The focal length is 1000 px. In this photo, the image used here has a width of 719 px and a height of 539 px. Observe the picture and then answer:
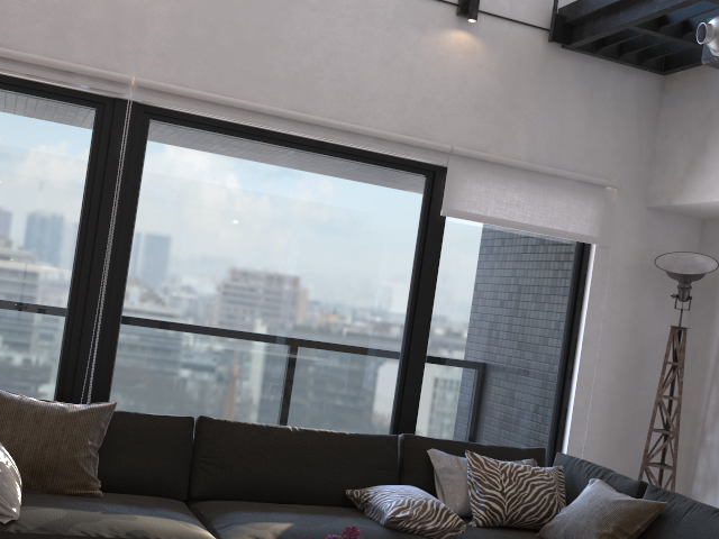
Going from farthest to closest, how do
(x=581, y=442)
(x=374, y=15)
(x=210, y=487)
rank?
(x=581, y=442)
(x=374, y=15)
(x=210, y=487)

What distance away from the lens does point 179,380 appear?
15.7 ft

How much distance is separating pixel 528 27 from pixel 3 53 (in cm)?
263

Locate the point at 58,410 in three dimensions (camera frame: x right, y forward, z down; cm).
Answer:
(-118, 393, 56)

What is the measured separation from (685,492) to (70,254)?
352 centimetres

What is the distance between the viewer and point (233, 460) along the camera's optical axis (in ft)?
13.9

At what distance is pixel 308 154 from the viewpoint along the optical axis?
500 cm

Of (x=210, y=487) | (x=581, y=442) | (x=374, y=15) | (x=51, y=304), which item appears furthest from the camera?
(x=581, y=442)

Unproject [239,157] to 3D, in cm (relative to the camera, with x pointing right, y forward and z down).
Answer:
(-58, 488, -54)

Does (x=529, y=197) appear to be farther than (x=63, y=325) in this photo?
Yes

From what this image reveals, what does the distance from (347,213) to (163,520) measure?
6.51ft

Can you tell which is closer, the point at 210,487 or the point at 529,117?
the point at 210,487

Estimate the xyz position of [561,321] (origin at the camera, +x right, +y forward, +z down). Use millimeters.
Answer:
(1120, 5505, 291)

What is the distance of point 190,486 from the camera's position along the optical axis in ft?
13.8

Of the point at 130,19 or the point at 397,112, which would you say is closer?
the point at 130,19

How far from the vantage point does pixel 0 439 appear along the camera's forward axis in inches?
149

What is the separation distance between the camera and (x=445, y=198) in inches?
203

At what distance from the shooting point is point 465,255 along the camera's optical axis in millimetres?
5297

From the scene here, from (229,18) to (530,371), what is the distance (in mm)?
2429

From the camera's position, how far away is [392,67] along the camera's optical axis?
16.6 ft

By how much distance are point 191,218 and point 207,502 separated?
1389mm

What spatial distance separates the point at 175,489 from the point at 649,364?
2.85m

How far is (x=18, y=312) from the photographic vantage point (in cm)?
453
